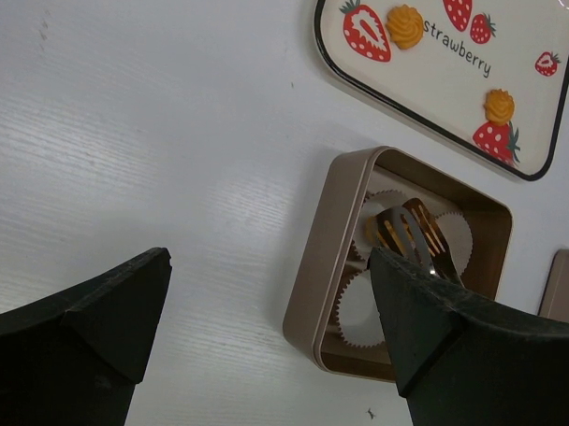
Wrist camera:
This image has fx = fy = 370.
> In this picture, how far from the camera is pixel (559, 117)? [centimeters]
45.1 centimeters
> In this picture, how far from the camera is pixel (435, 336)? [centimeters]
8.7 centimeters
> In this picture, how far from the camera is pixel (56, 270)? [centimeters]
24.3 centimeters
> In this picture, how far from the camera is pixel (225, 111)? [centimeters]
28.9 centimeters
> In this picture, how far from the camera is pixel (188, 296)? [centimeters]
28.1 centimeters
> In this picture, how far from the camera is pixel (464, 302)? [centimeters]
8.6 centimeters
